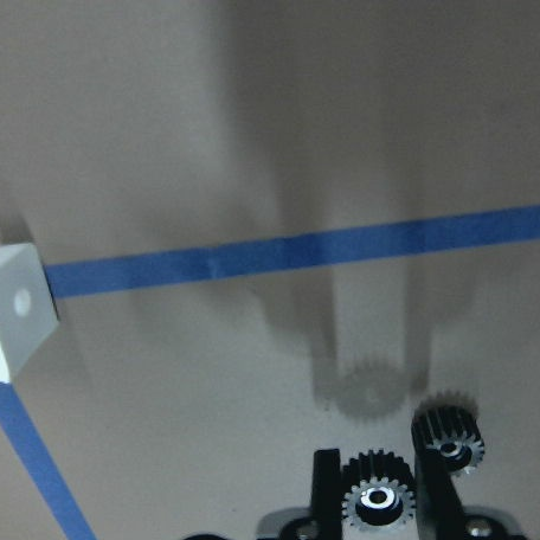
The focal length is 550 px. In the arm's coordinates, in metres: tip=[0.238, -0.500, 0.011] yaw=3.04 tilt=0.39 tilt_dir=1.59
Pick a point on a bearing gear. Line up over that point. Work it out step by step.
Bearing gear: at (380, 503)
Where the gripper would land: (376, 475)
Error right in the picture ≈ 0.001 m
Error up in the picture ≈ -0.010 m
Picture right, in the arm's axes = (cos(yaw), sin(yaw)) = (cos(3.04), sin(3.04)) = (-0.995, 0.101)
Picture up, in the arm's axes = (-sin(yaw), cos(yaw)) = (-0.101, -0.995)
Move = error right * picture right + error up * picture up = 0.001 * (-0.995, 0.101) + (-0.010) * (-0.101, -0.995) = (0.000, 0.010) m
New position = tip + move = (0.238, -0.500) + (0.000, 0.010) = (0.238, -0.490) m
Distance to move = sqrt(0.000^2 + 0.010^2) = 0.010 m
Lined up before the move (within 0.02 m)? 0.010 < 0.02, so yes
